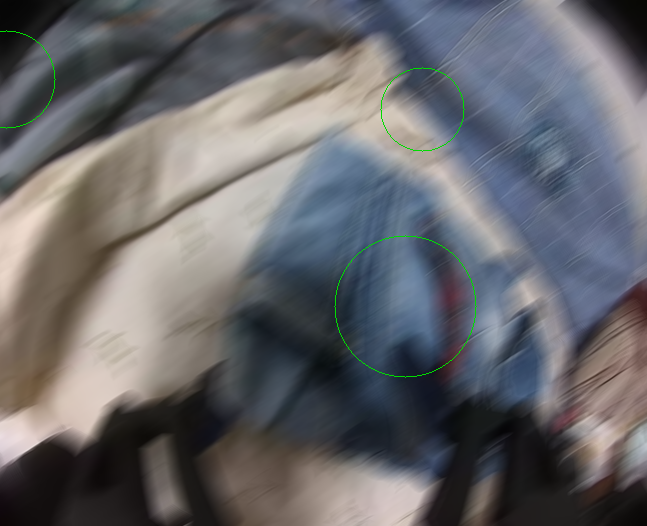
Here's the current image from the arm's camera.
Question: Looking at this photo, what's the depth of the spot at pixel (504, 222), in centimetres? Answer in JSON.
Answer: {"value_cm": 33.0}

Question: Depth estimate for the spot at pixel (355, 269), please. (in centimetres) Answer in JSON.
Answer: {"value_cm": 11.4}

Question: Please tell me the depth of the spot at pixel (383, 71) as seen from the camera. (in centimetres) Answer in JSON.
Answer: {"value_cm": 22.8}

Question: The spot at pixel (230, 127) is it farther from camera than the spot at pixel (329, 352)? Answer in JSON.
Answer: {"value": true}

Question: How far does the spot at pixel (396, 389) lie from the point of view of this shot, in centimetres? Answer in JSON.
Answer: {"value_cm": 9.7}

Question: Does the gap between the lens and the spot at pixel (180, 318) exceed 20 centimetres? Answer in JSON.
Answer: {"value": false}

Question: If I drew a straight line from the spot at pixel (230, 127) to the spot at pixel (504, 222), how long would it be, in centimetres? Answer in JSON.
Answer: {"value_cm": 41.6}

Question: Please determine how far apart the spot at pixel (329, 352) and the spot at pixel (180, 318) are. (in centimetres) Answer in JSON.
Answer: {"value_cm": 7.8}

